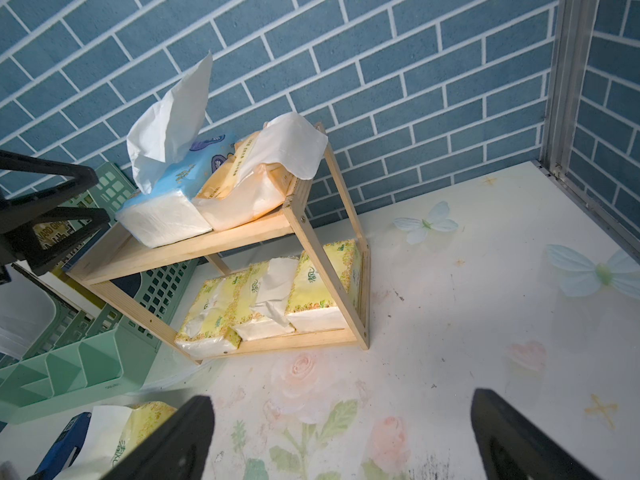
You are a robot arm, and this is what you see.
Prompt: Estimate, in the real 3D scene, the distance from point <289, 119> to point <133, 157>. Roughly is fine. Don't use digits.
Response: Sixteen centimetres.

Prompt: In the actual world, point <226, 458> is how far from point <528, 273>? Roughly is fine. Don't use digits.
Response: Forty-six centimetres.

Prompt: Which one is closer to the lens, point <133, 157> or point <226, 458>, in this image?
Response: Point <133, 157>.

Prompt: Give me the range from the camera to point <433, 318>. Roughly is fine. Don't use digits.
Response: Thirty-six centimetres.

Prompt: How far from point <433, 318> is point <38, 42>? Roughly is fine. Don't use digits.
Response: Seventy-two centimetres.

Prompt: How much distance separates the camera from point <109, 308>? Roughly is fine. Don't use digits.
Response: Fifty-seven centimetres.

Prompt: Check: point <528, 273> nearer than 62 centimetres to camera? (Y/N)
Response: Y.

